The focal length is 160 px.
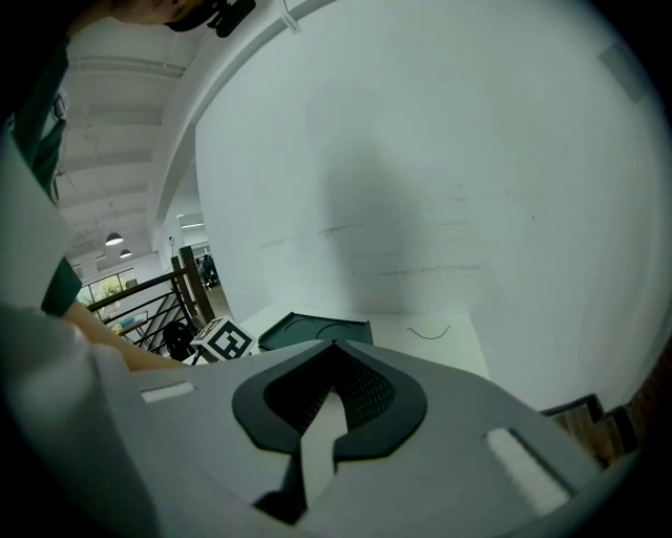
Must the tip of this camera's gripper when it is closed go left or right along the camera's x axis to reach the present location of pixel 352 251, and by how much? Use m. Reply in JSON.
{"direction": "right", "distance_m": 0.053}

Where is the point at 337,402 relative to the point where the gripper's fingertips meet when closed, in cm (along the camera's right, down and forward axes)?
(0.7, 20.7, 13.6)

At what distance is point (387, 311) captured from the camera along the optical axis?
487 mm

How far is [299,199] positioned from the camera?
1.686 ft

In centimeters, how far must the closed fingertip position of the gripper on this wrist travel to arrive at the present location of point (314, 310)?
52.2

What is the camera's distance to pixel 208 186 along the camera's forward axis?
2.529 feet

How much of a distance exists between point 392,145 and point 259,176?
20.02 inches

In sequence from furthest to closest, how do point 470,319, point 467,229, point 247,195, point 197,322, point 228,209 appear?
point 197,322
point 228,209
point 247,195
point 470,319
point 467,229

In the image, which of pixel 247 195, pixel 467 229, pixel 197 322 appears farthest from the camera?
pixel 197 322

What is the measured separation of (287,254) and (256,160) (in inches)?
16.51

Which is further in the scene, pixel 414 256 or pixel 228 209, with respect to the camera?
pixel 228 209

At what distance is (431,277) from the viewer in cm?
40.3

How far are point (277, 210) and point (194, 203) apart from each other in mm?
3887

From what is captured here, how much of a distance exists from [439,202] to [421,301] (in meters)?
0.28

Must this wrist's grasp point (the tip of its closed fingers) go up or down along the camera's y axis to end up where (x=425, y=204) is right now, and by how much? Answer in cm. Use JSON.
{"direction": "up", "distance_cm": 20.4}

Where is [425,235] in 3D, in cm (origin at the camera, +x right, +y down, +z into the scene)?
(23.1, -7.3, 38.2)

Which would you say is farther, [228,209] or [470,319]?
[228,209]

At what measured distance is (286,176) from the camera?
1.672 feet

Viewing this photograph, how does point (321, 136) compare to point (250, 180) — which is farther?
point (250, 180)

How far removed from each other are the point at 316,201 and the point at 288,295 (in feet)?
1.37

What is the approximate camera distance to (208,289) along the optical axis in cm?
411.6

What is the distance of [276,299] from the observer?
72.4 centimetres

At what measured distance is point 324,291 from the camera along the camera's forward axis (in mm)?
579

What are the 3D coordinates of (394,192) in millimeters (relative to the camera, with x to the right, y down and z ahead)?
(150, -187, 385)

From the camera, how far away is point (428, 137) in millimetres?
301

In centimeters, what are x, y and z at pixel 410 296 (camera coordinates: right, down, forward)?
(21.6, 9.8, 44.3)

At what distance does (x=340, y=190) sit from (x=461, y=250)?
1.221 ft
